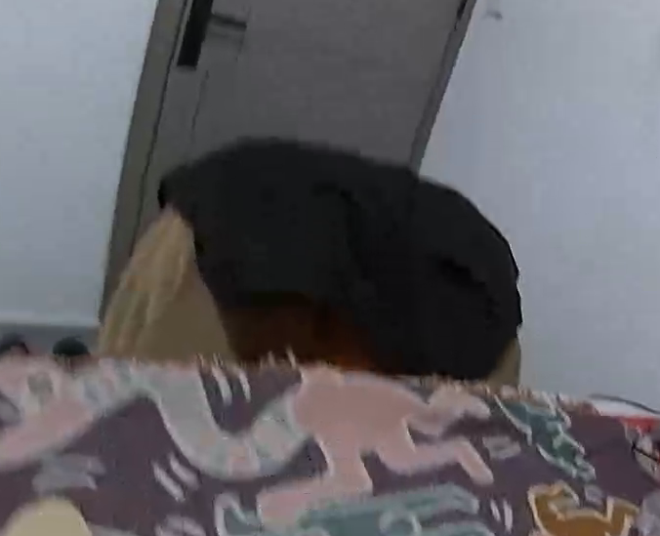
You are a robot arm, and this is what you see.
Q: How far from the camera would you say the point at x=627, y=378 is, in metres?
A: 1.109 m.
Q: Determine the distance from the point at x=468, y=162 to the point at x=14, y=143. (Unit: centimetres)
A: 123.2 cm.
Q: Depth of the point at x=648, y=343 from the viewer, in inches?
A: 42.4 in.
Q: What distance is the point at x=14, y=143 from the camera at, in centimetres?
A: 141.1 cm.
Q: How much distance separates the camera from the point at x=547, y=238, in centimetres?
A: 137.9 cm.
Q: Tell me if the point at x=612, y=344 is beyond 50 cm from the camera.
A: Yes.
